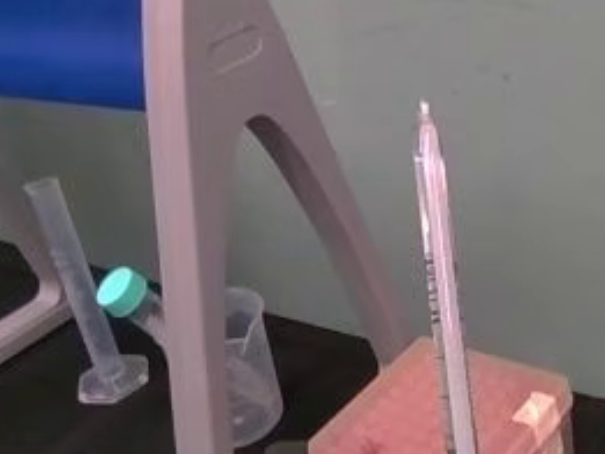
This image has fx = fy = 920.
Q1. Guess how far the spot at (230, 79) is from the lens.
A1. About 34cm

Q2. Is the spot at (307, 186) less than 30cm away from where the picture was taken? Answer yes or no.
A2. No

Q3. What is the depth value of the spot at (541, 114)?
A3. About 70cm

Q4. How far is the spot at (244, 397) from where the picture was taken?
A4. About 49cm

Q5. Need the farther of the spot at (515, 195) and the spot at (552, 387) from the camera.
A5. The spot at (515, 195)

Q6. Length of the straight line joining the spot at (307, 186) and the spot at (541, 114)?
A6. About 36cm

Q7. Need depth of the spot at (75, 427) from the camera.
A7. About 54cm

